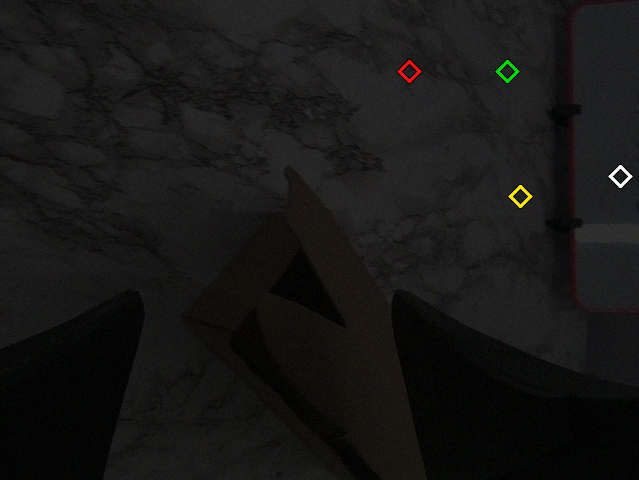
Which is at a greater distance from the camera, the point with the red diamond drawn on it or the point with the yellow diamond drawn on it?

The point with the yellow diamond drawn on it.

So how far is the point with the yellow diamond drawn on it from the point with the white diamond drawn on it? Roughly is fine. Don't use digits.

One hundred sixty millimetres.

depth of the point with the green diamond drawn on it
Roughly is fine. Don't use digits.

Five hundred thirty-two millimetres.

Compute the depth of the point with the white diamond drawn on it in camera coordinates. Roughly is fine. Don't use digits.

Six hundred three millimetres.

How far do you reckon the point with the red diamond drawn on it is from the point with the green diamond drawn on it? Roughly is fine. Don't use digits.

Two hundred five millimetres.

